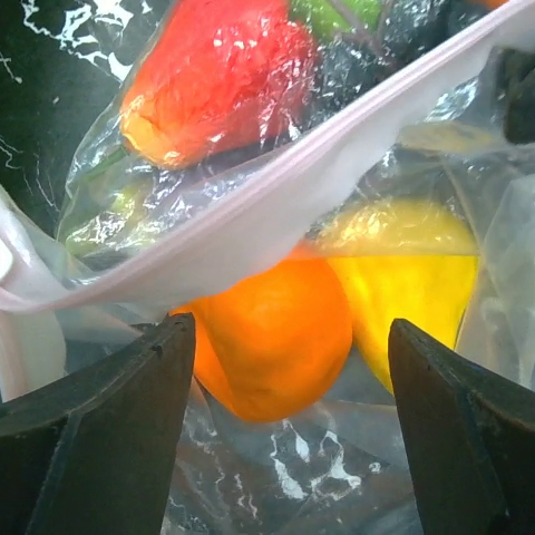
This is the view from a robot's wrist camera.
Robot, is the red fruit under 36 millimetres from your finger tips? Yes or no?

no

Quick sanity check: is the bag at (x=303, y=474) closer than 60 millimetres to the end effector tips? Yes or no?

no

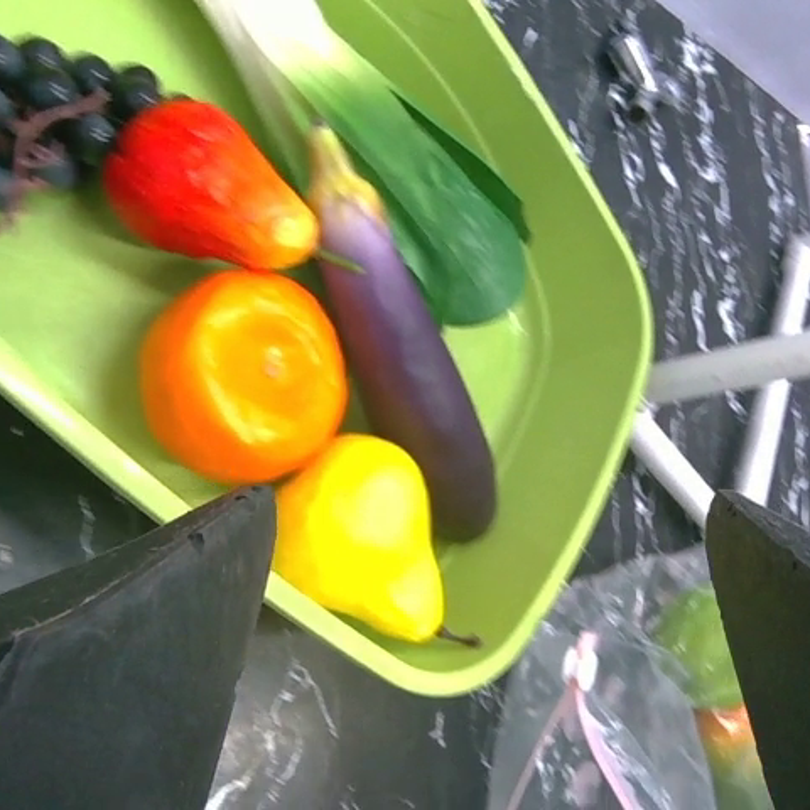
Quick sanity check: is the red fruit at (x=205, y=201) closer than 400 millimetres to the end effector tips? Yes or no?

yes

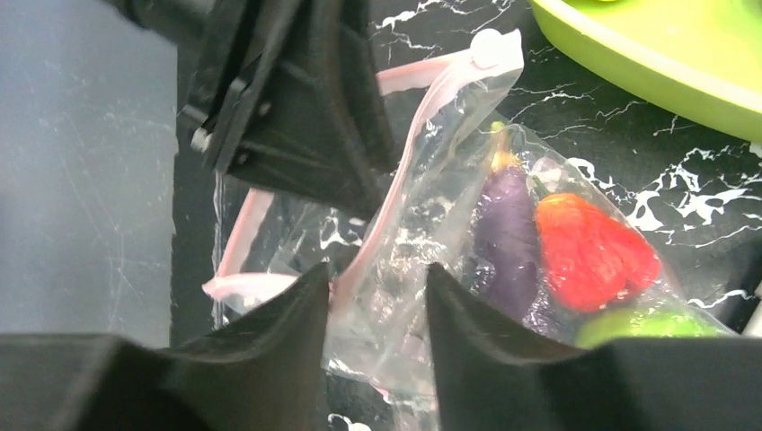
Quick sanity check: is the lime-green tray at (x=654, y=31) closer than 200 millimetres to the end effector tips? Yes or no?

no

